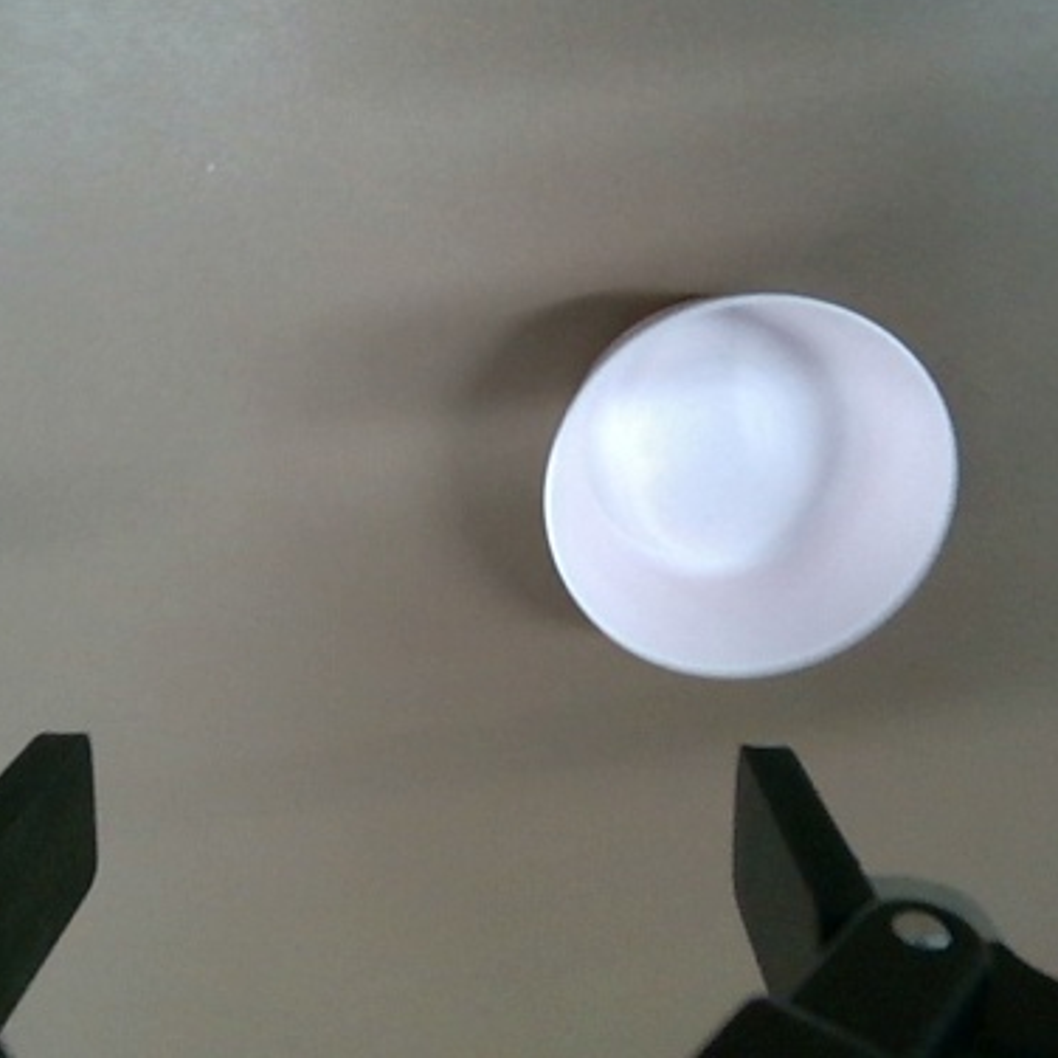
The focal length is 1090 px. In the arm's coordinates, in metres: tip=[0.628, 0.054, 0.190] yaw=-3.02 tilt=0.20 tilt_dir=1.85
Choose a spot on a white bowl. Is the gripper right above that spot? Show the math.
White bowl: pixel (752, 460)
Going straight down, the gripper lands at: (431, 422)
Offset right in the picture ≈ 0.104 m
Offset up in the picture ≈ -0.017 m
Picture right, in the arm's axes = (cos(yaw), sin(yaw)) = (cos(-3.02), sin(-3.02)) = (-0.993, -0.121)
Picture up, in the arm's axes = (-sin(yaw), cos(yaw)) = (0.121, -0.993)
Move = offset right * picture right + offset up * picture up = 0.104 * (-0.993, -0.121) + (-0.017) * (0.121, -0.993) = (-0.105, 0.004) m
Goal = tip + move = (0.628, 0.054) + (-0.105, 0.004) = (0.523, 0.058) m
Distance to move = sqrt((-0.105)^2 + 0.004^2) = 0.105 m
Lined up (within 0.02 m)? 0.105 >= 0.02, so no
